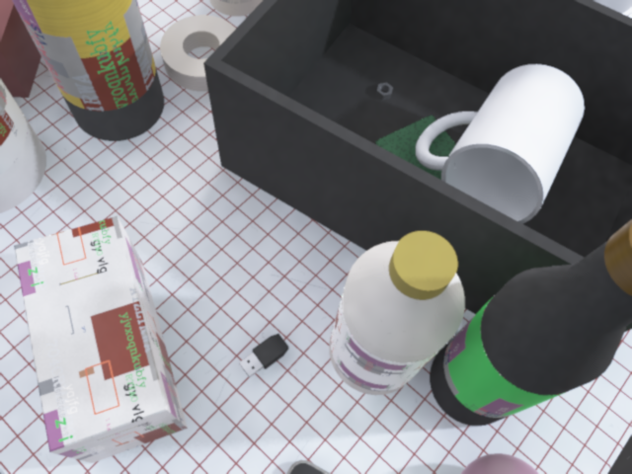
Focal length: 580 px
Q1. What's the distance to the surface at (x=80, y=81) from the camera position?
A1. about 40.9 centimeters

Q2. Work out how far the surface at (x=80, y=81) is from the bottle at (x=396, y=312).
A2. about 28.3 centimeters

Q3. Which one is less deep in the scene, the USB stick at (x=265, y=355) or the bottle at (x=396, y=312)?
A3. the bottle

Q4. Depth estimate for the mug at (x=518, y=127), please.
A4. about 37.3 centimeters

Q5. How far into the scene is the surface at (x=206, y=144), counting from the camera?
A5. about 47.9 centimeters

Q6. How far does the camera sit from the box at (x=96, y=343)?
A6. about 32.6 centimeters

